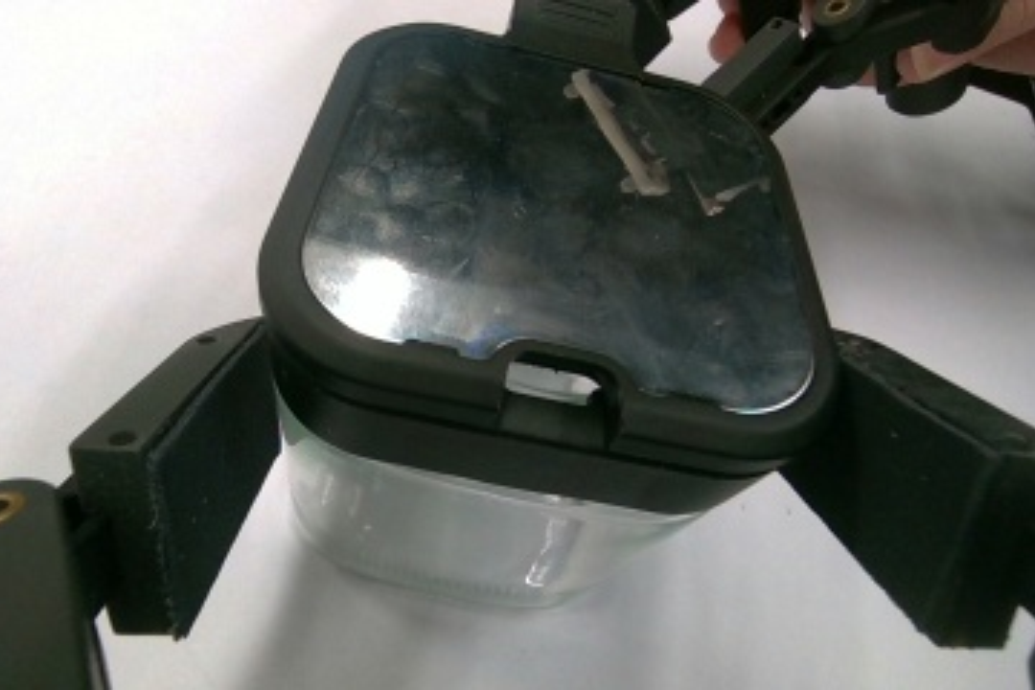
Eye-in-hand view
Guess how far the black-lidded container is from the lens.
2.6 inches
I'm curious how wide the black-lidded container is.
2.5 inches
